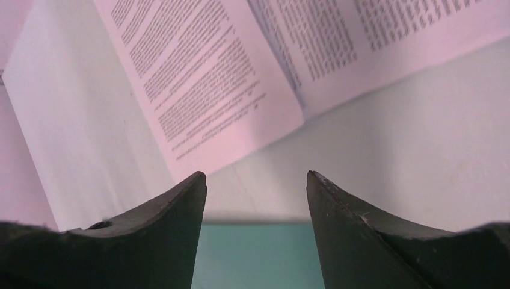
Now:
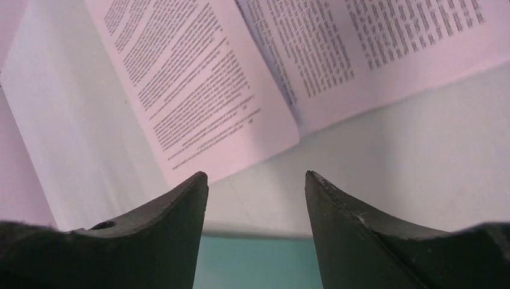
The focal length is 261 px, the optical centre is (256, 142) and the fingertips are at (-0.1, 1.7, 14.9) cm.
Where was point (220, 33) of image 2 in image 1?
[226, 21]
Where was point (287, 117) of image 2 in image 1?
[291, 101]
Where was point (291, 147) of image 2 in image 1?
[295, 129]
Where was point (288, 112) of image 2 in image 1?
[293, 95]
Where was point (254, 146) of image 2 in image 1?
[258, 131]
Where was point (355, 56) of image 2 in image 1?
[357, 39]
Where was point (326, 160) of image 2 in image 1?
[327, 144]
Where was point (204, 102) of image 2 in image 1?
[210, 90]
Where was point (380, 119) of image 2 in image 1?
[380, 100]
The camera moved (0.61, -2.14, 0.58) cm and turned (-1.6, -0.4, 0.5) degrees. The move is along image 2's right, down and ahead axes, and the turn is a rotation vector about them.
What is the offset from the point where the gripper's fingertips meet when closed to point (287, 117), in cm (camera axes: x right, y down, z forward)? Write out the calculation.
Match in image 1: (291, 101)
Lens distortion: small
With the camera's turn undone = (291, 101) rotated by (1.6, 0.4, -0.5) degrees = (293, 93)
Shift in y = 93 - 117 = -24 px
Pixels from centre = 93 - 142 = -49 px
Depth = (focal length × move down - pixels from centre × move ahead) / shift = (261 × (-2.14) - (-49) × 0.58) / (-24) = (-558.54 - (-28.42)) / (-24) = -530.12 / (-24) = 22.1 cm
Right of the camera = (x - centre x) × depth / focal length = (287 - 256) × 22.1 / 261 = 2.6 cm
Down from the camera = (y - centre y) × depth / focal length = (117 - 142) × 22.1 / 261 = -2.1 cm
From the fingertips = (right, down, depth) - fingertips = (2.6, -2.1, 22.1) - (-0.1, 1.7, 14.9) = (2.7, -3.8, 7.2) cm
Between the fingers? no
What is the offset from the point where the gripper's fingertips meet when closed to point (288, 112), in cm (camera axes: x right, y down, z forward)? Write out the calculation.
Match in image 1: (293, 95)
Lens distortion: small
With the camera's turn undone = (293, 95) rotated by (1.6, 0.4, -0.5) degrees = (295, 87)
Shift in y = 87 - 112 = -25 px
Pixels from centre = 87 - 142 = -55 px
Depth = (focal length × move down - pixels from centre × move ahead) / shift = (261 × (-2.14) - (-55) × 0.58) / (-25) = (-558.54 - (-31.9)) / (-25) = -526.64 / (-25) = 21.1 cm
Right of the camera = (x - centre x) × depth / focal length = (288 - 256) × 21.1 / 261 = 2.6 cm
Down from the camera = (y - centre y) × depth / focal length = (112 - 142) × 21.1 / 261 = -2.4 cm
From the fingertips = (right, down, depth) - fingertips = (2.6, -2.4, 21.1) - (-0.1, 1.7, 14.9) = (2.7, -4.1, 6.2) cm
Between the fingers? no
